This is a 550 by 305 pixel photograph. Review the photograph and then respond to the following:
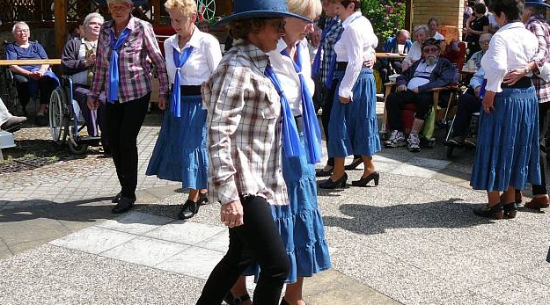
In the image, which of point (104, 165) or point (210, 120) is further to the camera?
point (104, 165)

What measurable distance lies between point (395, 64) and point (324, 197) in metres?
7.85

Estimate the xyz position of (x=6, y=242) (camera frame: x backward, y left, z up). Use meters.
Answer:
(-5.42, 2.00, -0.67)

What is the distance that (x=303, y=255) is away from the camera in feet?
12.3

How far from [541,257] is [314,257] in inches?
83.5

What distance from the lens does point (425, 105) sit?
9.21 meters

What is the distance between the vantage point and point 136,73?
6.04 metres

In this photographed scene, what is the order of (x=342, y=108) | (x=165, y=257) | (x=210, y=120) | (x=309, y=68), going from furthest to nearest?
(x=342, y=108), (x=165, y=257), (x=309, y=68), (x=210, y=120)

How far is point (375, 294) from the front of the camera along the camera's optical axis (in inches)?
171

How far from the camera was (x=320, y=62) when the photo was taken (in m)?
7.42

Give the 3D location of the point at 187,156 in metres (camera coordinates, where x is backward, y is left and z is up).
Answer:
(-5.89, 0.71, -0.03)

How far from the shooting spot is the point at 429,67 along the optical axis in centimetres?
959

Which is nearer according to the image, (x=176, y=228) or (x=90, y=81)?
(x=176, y=228)

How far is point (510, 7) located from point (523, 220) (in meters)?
1.76

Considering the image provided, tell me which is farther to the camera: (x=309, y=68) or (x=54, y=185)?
(x=54, y=185)

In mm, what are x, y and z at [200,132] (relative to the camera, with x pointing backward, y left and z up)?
(-5906, 607, 164)

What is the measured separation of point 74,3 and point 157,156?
10.7m

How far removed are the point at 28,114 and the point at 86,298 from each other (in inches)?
321

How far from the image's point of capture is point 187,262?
488 cm

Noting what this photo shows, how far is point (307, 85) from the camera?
3910mm

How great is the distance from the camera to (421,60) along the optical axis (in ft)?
31.8

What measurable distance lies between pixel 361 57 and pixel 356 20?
12.7 inches

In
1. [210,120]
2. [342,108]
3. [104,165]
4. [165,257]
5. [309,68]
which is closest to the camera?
[210,120]
